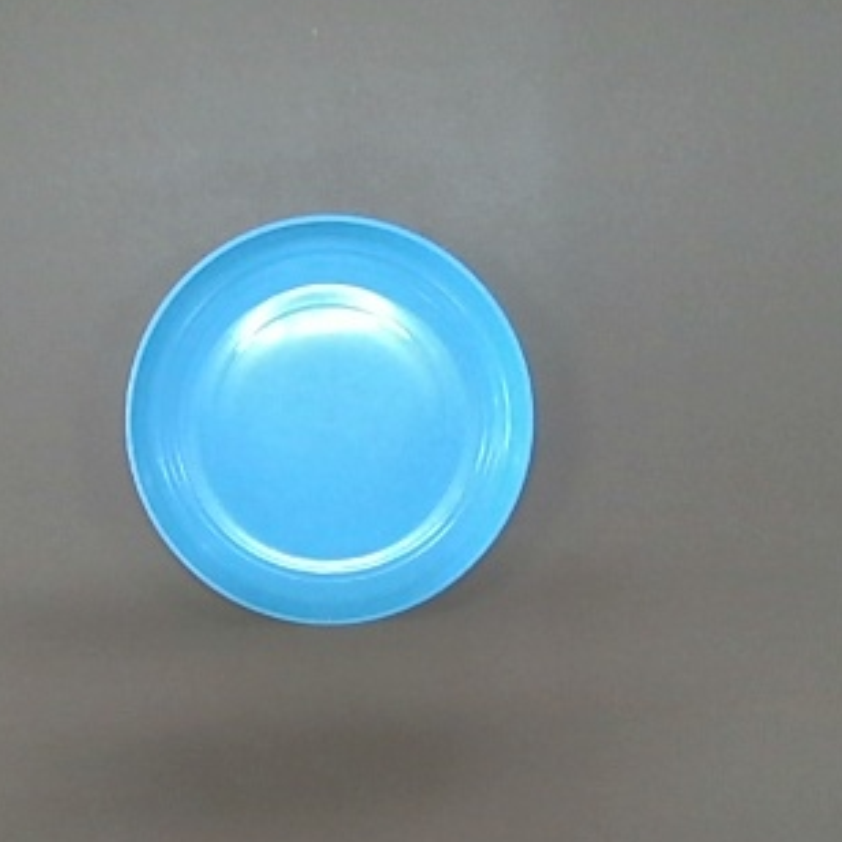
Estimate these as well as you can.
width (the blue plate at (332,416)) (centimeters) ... 19.7
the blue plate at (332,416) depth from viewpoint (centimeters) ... 52.7
